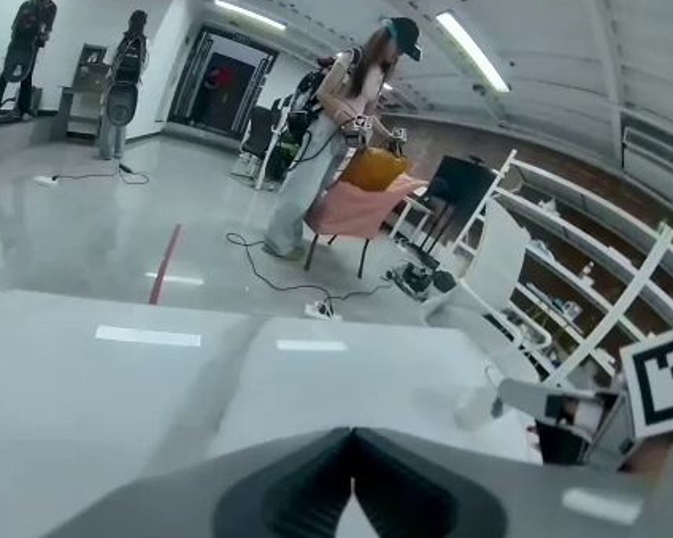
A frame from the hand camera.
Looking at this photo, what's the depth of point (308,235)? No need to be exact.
~220 centimeters

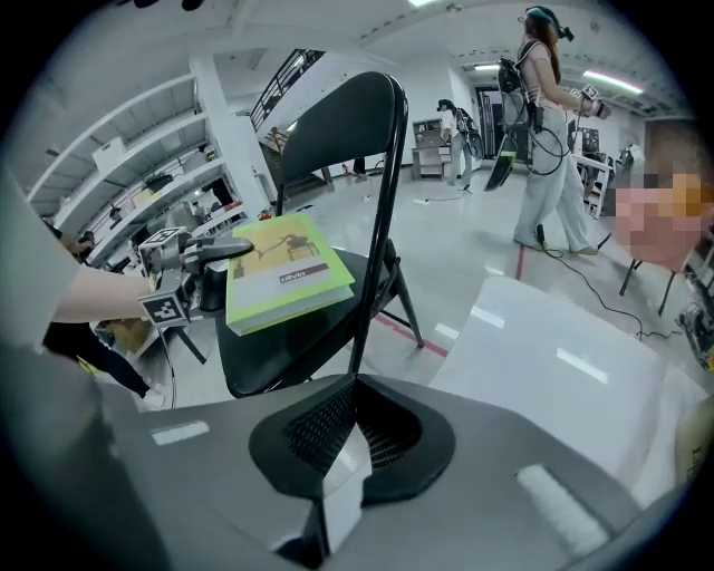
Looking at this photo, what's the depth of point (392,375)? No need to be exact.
~56 centimeters

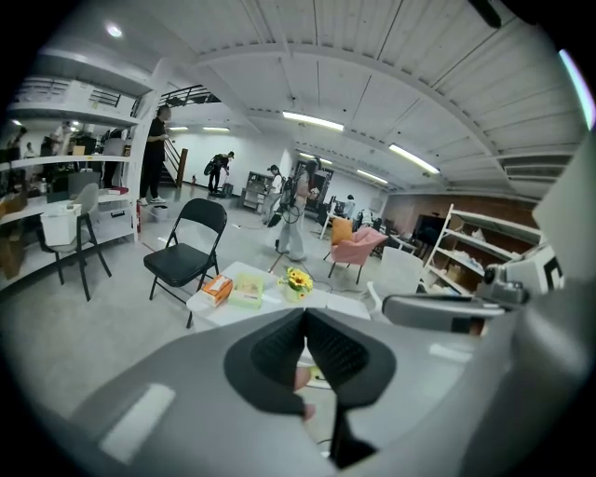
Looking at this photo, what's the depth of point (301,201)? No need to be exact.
~203 centimeters

